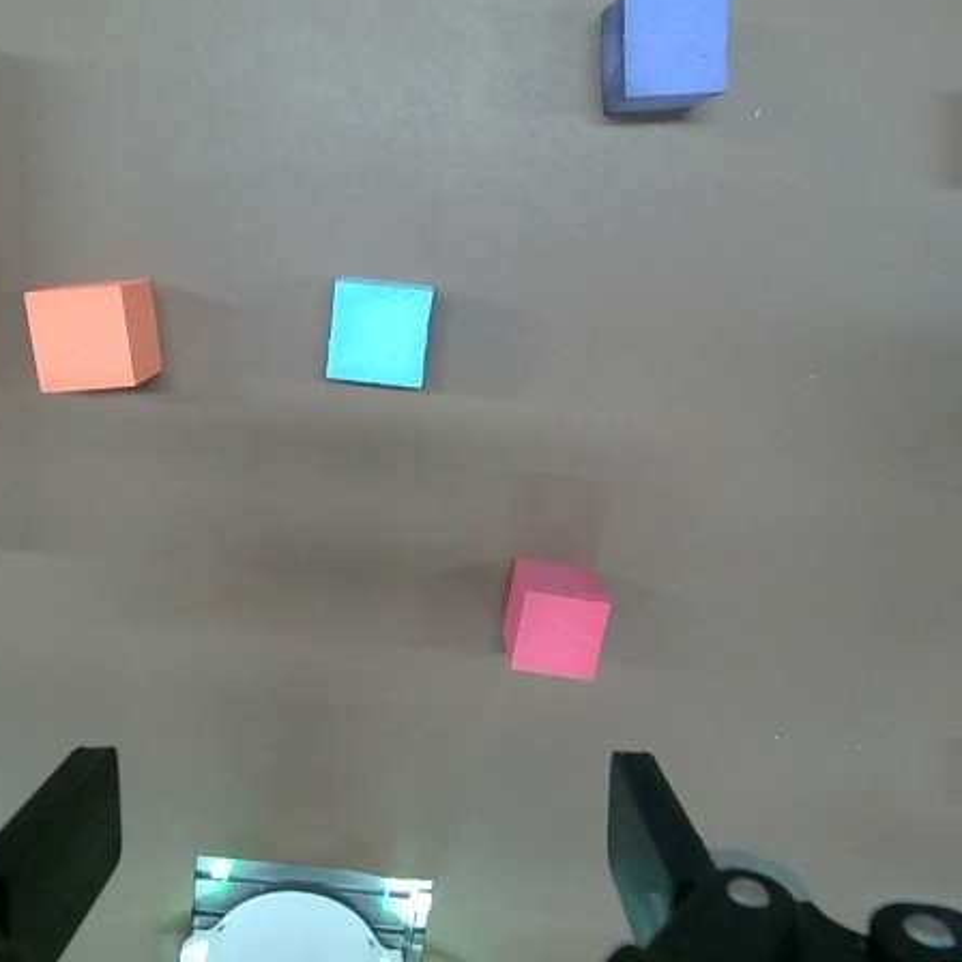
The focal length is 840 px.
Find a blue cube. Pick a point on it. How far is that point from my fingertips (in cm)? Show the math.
Where the fingertips would meet: pixel (368, 770), depth ≈ 16.4 cm
Blue cube: pixel (664, 33), depth ≈ 46.6 cm
Forward = object depth − fingertip depth = 46.6 − 16.4 = 30.2 cm
Right of the fingertips ≈ 14.8 cm
Down from the fingertips ≈ -30.1 cm
Distance = √(forward² + right² + down²) = √(30.2² + 14.8² + (-30.1)²) = 45.1 cm
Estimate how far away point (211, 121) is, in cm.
53.3
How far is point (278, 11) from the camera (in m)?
0.515
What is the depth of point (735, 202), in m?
0.546
